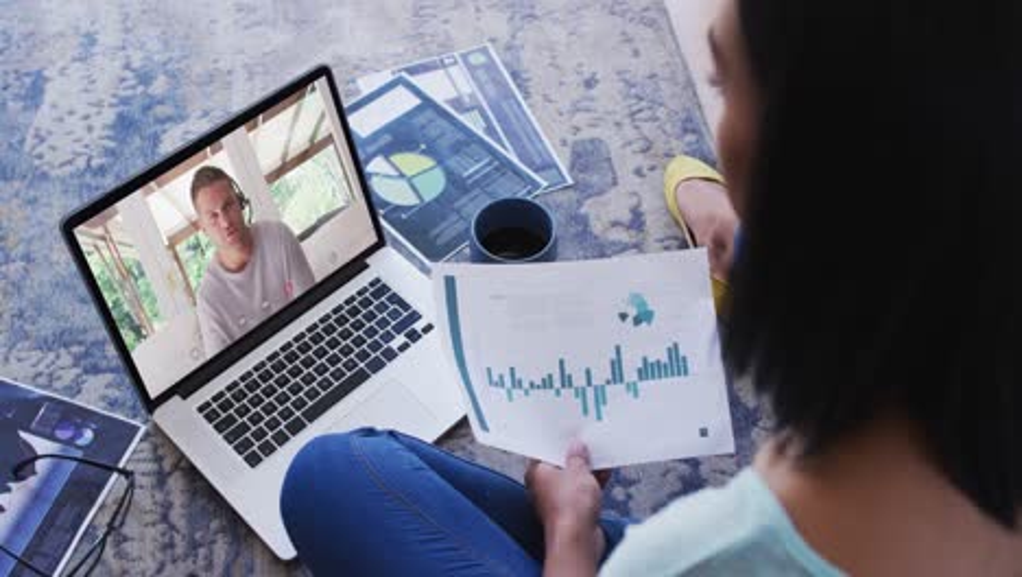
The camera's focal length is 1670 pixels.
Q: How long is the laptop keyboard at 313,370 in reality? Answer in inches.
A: 9.9in
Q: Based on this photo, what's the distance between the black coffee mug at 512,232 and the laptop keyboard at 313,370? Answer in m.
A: 0.269m
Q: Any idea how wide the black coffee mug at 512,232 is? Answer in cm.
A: 9.4cm
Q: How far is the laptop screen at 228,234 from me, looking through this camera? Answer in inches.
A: 70.8in
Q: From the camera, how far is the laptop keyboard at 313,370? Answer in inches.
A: 72.8in
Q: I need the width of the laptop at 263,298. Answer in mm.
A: 323mm
